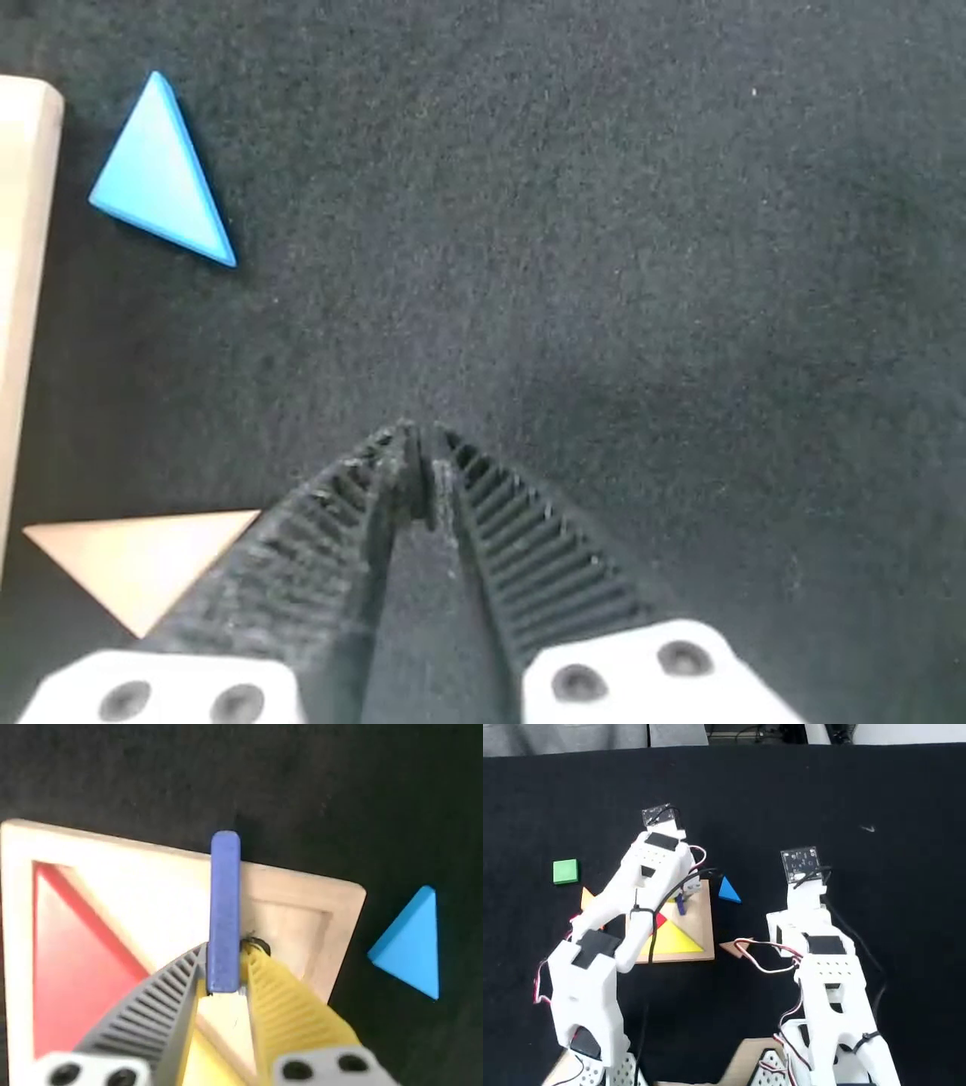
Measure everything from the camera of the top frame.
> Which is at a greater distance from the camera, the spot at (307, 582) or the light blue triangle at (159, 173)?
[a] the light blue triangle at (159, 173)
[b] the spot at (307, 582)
a
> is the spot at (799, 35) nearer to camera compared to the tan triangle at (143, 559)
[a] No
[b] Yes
a
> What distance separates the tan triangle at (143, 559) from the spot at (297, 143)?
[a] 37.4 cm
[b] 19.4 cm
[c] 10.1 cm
c
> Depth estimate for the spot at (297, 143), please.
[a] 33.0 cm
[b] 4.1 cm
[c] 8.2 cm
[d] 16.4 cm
d
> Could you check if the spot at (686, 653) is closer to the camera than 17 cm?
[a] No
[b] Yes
b
